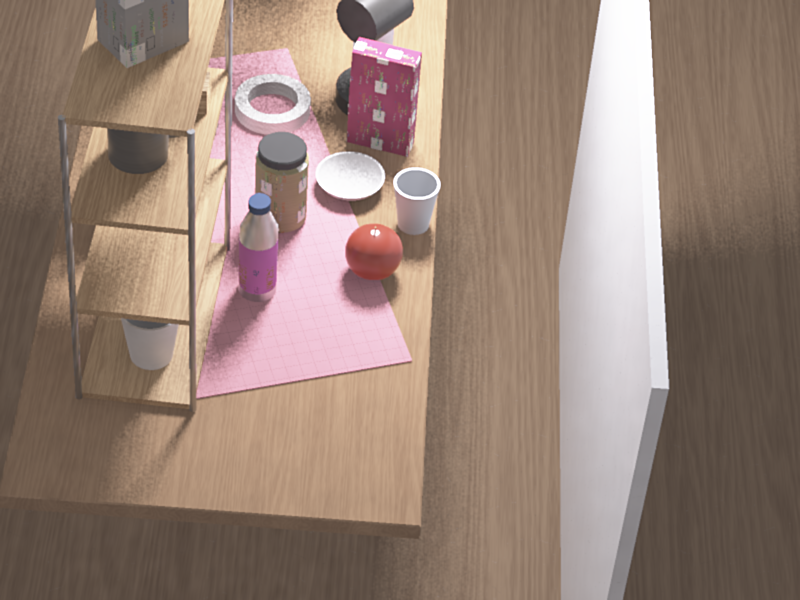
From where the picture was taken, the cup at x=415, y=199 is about 3.11 m away.
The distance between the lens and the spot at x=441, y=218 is 4.11 m.
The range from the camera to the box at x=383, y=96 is 3.22 m.
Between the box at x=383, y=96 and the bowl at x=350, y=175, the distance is 0.13 m.
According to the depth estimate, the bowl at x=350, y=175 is 3.25 m from the camera.
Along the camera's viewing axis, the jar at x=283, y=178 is 3.08 m out.
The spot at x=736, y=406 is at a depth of 3.82 m.
